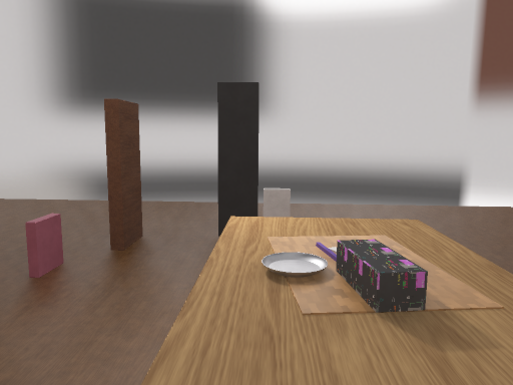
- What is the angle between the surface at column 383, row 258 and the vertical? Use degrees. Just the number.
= 90
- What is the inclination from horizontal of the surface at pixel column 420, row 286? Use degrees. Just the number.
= 90
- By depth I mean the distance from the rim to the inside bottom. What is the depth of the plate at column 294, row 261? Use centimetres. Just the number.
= 1.2
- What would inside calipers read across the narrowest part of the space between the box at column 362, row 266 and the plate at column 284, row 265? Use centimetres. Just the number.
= 1.7
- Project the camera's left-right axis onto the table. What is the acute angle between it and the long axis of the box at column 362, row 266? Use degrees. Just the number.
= 83
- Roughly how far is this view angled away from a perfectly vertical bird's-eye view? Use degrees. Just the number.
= 82
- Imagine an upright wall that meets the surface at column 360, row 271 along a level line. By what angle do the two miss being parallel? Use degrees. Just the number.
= 0
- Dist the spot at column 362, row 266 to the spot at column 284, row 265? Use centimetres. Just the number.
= 20.0
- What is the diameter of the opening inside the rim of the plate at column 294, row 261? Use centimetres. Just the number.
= 13.1
